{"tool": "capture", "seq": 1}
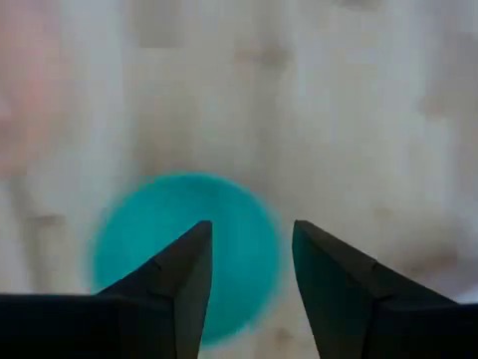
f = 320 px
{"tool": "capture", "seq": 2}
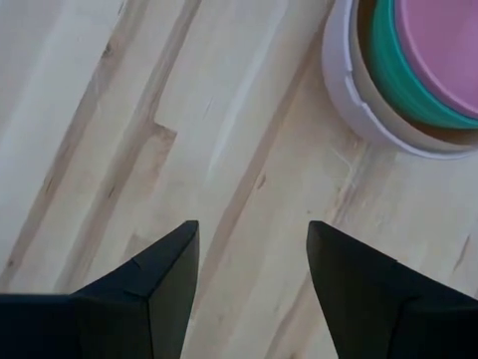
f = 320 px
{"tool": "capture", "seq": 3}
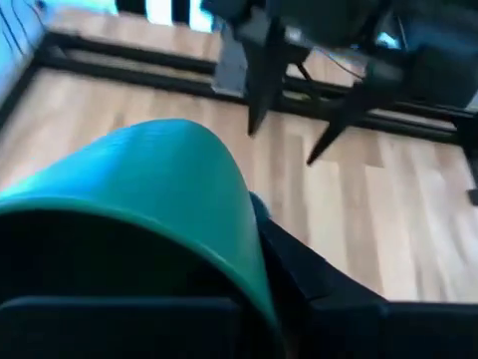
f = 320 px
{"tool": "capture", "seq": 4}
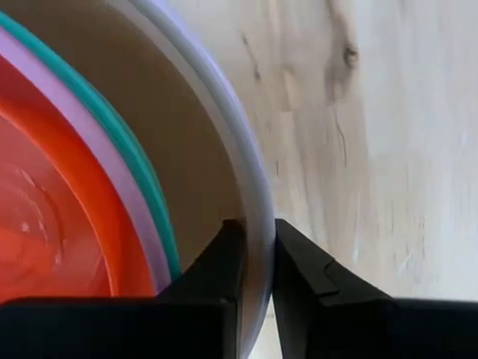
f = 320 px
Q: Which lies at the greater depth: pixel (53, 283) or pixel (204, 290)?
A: pixel (53, 283)
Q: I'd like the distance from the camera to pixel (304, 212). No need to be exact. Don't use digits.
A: seven inches
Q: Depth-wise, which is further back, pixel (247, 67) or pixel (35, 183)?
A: pixel (247, 67)
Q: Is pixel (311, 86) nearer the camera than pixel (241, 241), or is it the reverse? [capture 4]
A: pixel (241, 241)
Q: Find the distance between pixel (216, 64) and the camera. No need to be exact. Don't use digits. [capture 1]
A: twelve inches
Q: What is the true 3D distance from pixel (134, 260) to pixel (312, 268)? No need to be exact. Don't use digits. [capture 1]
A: ten inches
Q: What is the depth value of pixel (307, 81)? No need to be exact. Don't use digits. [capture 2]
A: thirteen inches
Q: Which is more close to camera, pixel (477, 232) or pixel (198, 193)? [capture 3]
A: pixel (198, 193)
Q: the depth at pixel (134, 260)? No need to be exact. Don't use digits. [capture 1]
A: twelve inches
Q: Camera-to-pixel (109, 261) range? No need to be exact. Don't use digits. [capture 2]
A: twelve inches
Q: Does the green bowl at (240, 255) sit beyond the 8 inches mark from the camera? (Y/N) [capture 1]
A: Y
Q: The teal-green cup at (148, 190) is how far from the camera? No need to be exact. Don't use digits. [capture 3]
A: three inches
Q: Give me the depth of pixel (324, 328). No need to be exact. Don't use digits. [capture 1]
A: three inches
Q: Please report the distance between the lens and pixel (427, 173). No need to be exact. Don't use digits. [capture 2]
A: fourteen inches
